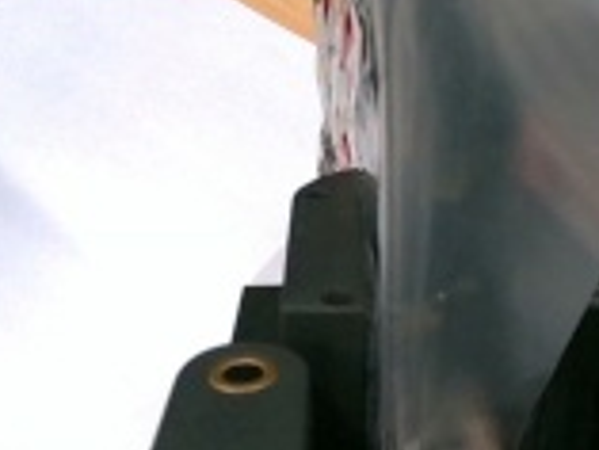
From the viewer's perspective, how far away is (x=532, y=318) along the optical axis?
0.069 meters

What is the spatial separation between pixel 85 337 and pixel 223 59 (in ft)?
0.878

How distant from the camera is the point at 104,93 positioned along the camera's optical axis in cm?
59.0

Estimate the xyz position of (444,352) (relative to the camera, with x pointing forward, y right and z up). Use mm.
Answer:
(71, 12, -11)

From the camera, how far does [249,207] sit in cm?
50.4

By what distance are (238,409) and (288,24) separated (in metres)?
0.631

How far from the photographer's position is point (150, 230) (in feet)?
1.610

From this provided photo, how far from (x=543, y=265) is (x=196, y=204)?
448 millimetres

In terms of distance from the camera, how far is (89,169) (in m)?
0.531

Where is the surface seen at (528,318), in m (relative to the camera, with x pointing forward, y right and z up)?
(0.069, 0.019, -0.008)

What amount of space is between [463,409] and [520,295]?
0.012 meters

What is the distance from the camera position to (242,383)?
74 mm

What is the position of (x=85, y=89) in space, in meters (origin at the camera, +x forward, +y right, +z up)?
(0.592, -0.150, 0.096)

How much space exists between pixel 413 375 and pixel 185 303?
38.5 cm

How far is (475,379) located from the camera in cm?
7.2

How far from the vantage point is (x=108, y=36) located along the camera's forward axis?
64.6 cm

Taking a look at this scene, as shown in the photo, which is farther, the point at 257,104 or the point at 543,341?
the point at 257,104

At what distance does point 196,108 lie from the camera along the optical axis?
578mm

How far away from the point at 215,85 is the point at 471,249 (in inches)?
21.56

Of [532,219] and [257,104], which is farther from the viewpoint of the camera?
[257,104]
